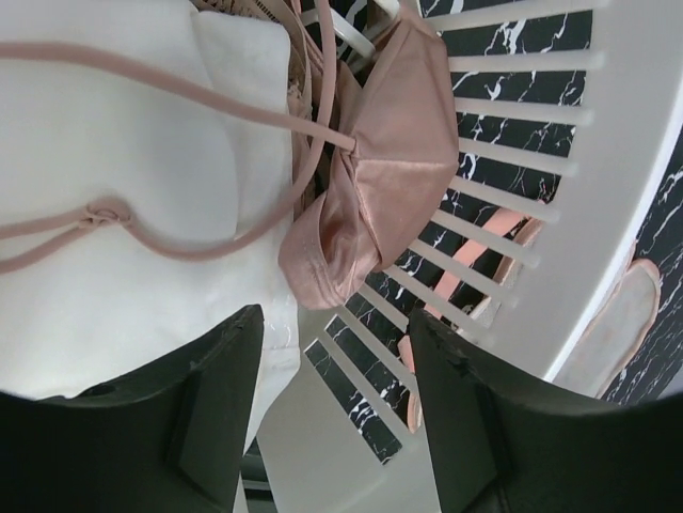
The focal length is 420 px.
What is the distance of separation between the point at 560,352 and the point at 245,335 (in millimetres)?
138

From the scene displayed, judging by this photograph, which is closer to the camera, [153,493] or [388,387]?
[153,493]

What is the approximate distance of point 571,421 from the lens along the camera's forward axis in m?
0.046

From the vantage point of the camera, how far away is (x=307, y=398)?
0.248 meters

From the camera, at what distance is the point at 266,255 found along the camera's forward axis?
164 millimetres

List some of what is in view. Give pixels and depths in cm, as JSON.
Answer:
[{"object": "bra", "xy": [376, 176], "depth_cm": 17.3}]

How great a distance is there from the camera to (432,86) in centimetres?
19.2

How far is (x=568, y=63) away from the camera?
17.2 cm

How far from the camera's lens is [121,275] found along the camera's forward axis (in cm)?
14.7

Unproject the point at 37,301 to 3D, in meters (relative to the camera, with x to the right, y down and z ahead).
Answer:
(-0.104, 0.014, 0.141)

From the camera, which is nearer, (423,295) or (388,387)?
(423,295)

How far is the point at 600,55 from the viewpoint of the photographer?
0.162m

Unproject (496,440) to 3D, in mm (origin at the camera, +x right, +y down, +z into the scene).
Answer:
(25, 29, 67)

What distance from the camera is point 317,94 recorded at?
6.85 inches

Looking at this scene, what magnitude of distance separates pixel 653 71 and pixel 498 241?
0.090 m

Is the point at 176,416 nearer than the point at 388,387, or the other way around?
the point at 176,416

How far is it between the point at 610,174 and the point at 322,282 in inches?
4.97
